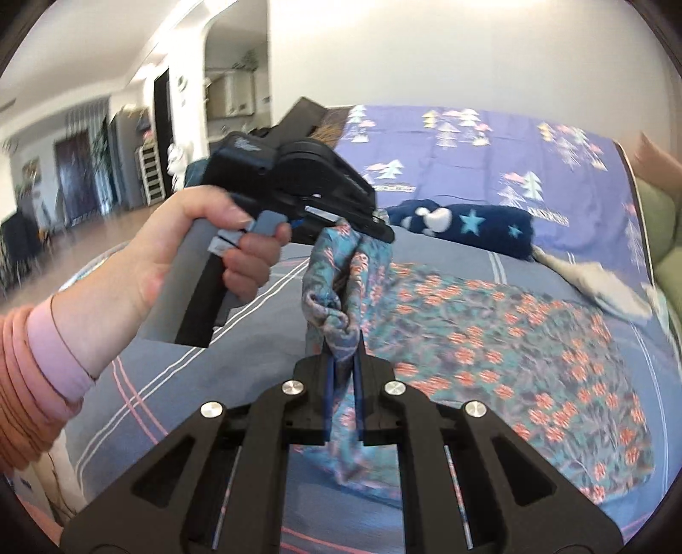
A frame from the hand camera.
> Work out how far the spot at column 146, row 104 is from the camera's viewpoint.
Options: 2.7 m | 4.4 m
2.7 m
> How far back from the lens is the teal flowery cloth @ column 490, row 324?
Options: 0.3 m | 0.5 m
0.3 m
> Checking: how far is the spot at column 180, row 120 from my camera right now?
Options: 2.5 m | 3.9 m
2.5 m
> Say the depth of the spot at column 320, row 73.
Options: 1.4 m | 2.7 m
1.4 m
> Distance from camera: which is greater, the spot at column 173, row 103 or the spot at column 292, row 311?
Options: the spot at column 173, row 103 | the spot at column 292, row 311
the spot at column 173, row 103
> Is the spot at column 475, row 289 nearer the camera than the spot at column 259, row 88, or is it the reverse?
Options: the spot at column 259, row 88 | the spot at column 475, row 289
the spot at column 475, row 289
